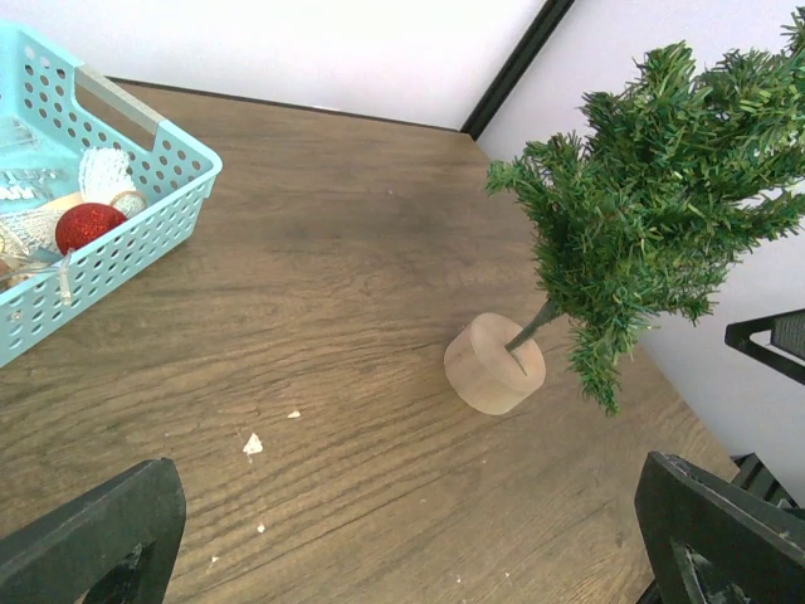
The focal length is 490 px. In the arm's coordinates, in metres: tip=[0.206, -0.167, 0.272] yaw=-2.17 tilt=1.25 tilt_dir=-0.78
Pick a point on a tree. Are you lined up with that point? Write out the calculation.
Tree: pixel (638, 208)
Where the gripper would land if lowered vertically: below the picture
Offset right in the picture ≈ 0.168 m
Offset up in the picture ≈ 0.219 m
Picture right, in the arm's axes = (cos(yaw), sin(yaw)) = (cos(-2.17), sin(-2.17)) = (-0.564, -0.826)
Picture up, in the arm's axes = (-sin(yaw), cos(yaw)) = (0.826, -0.564)
Move = offset right * picture right + offset up * picture up = 0.168 * (-0.564, -0.826) + 0.219 * (0.826, -0.564) = (0.086, -0.262) m
Goal = tip + move = (0.206, -0.167) + (0.086, -0.262) = (0.292, -0.429) m
Length of the move = sqrt(0.086^2 + (-0.262)^2) = 0.276 m
Lined up (within 0.02 m)? 0.276 >= 0.02, so no
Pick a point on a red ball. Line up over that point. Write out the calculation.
Red ball: pixel (88, 220)
Where the gripper would land if lowered vertically: below the picture
Offset right in the picture ≈ -0.144 m
Offset up in the picture ≈ 0.234 m
Picture right, in the arm's axes = (cos(yaw), sin(yaw)) = (cos(-2.17), sin(-2.17)) = (-0.564, -0.826)
Picture up, in the arm's axes = (-sin(yaw), cos(yaw)) = (0.826, -0.564)
Move = offset right * picture right + offset up * picture up = -0.144 * (-0.564, -0.826) + 0.234 * (0.826, -0.564) = (0.274, -0.013) m
Goal = tip + move = (0.206, -0.167) + (0.274, -0.013) = (0.480, -0.180) m
Length of the move = sqrt(0.274^2 + (-0.013)^2) = 0.274 m
Lined up before moving (within 0.02 m)? 0.274 >= 0.02, so no
